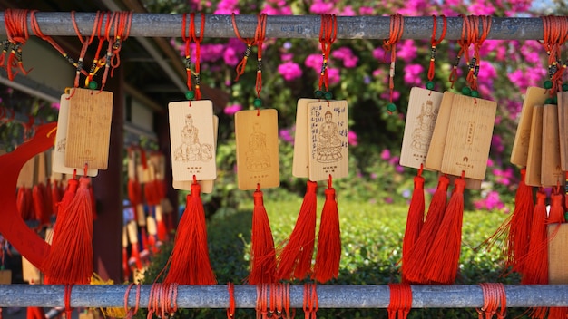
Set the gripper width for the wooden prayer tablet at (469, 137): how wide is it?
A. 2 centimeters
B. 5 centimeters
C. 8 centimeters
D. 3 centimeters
B

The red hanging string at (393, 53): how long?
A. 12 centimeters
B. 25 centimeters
A

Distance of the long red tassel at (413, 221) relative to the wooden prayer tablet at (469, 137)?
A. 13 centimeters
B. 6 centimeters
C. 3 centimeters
A

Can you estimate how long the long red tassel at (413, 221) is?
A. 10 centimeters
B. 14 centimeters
B

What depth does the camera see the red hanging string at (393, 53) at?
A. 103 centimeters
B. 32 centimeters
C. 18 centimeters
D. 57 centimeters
A

